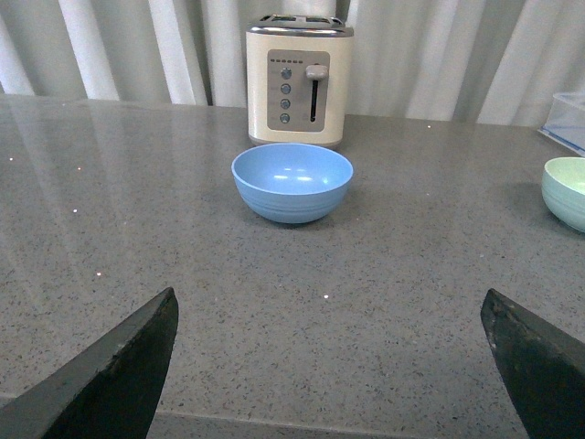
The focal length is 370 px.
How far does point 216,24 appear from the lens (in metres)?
0.703

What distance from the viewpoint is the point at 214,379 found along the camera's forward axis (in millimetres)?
237

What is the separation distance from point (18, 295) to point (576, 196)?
54.2cm

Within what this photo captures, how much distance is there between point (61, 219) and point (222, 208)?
176mm

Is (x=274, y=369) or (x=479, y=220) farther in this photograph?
(x=479, y=220)

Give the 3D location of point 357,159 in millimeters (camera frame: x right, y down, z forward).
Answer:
(104, -103, 578)

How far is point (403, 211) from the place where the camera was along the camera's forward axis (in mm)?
444

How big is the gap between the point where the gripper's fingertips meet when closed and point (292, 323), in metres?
0.188

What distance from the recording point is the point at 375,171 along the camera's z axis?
1.778 feet

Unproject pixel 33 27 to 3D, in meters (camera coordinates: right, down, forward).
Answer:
(-0.535, -0.407, 0.748)

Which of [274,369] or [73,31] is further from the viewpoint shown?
[73,31]

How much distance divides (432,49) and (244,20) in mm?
366

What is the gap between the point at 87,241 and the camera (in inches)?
14.32

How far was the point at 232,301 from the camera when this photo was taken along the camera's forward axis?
30.0cm

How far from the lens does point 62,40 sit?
29.96 inches

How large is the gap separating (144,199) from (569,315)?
0.449m

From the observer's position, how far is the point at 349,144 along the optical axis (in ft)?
2.079

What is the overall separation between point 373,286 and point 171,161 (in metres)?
0.369

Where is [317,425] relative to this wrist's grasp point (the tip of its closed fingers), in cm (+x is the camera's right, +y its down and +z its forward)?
(0.6, 9.6, 11.1)

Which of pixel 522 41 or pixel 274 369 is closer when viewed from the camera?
pixel 274 369

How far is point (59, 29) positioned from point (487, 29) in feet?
2.823

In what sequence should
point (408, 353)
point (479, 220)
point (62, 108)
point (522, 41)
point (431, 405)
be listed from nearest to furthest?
point (431, 405)
point (408, 353)
point (479, 220)
point (522, 41)
point (62, 108)

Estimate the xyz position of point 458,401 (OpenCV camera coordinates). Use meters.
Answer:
(0.106, 0.113, 0.230)

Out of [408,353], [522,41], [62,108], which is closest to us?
[408,353]

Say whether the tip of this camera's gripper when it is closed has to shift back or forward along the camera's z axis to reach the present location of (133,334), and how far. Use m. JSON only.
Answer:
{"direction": "back", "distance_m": 0.024}

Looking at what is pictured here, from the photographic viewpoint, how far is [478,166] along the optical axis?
1.896 feet

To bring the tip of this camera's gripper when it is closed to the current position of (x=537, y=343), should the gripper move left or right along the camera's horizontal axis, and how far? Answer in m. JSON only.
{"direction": "right", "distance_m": 0.045}
